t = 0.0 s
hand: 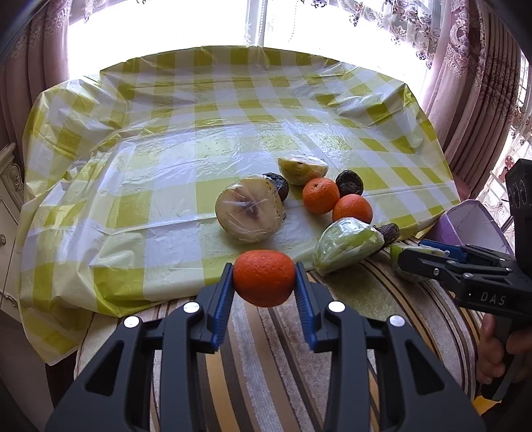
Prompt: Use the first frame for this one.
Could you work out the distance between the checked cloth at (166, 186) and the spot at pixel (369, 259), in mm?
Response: 251 mm

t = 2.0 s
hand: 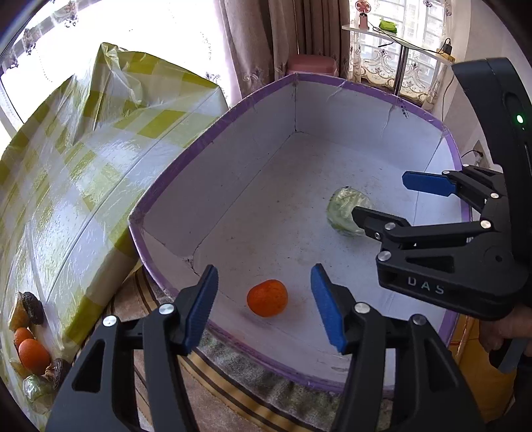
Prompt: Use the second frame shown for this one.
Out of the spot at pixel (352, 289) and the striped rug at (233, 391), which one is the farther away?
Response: the spot at pixel (352, 289)

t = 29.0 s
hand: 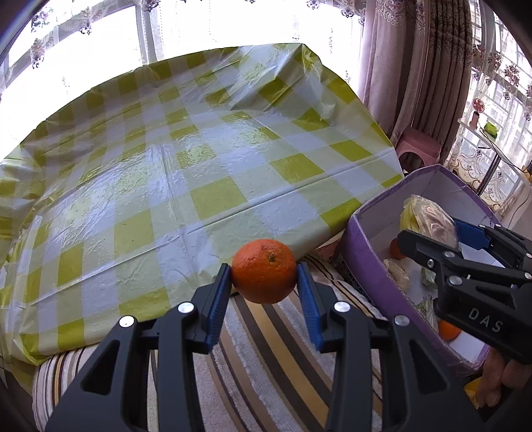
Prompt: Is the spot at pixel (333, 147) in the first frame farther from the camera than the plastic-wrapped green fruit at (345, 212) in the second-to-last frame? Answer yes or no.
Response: yes

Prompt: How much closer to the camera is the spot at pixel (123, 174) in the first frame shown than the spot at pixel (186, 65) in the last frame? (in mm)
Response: 218 mm

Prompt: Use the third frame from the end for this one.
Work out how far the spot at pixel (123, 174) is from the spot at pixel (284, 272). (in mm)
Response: 279 mm

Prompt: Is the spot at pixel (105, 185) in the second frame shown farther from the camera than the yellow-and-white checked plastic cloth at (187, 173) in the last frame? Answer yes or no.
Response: no

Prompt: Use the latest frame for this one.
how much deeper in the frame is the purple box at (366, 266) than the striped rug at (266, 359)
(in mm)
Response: 69 mm

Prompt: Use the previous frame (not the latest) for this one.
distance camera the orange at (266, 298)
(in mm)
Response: 181 mm

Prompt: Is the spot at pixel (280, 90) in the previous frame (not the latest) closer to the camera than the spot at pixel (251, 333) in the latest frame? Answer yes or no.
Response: no

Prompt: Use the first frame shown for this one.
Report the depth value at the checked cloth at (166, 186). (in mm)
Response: 237 mm

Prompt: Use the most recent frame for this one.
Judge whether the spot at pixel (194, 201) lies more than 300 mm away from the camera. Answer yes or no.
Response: no

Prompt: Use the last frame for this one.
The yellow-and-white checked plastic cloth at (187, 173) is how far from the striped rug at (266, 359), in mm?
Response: 249 mm

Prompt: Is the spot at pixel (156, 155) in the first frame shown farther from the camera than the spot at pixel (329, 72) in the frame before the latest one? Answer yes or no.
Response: no

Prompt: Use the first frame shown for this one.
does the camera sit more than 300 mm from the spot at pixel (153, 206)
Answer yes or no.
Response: no

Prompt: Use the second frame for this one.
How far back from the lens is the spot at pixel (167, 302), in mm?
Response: 147 mm

